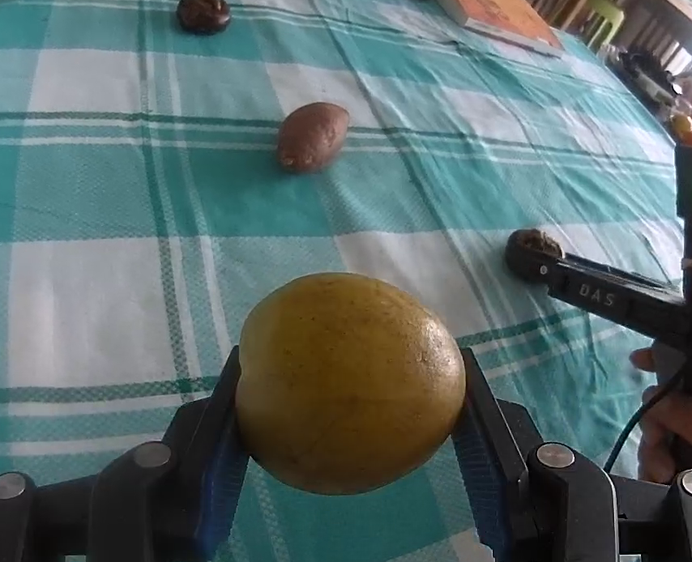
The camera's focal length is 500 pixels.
The spot at pixel (14, 31) sits deeper in the scene than the spot at pixel (40, 379), by 0.102m.
The 3D distance between the spot at pixel (14, 31) and the spot at pixel (689, 68) comes to 3.472m.
From the viewpoint of this photo, the spot at pixel (103, 26) is 0.321m away.
The distance between the camera and the spot at pixel (459, 155) comes out to 0.389m.
From where the picture was taken, the spot at pixel (368, 415) is about 0.086m away.
Between the spot at pixel (625, 119) and the spot at pixel (689, 68), the more distant from the lens is the spot at pixel (689, 68).
The estimated distance from the spot at pixel (625, 119) to the spot at pixel (40, 379) is 0.767m.
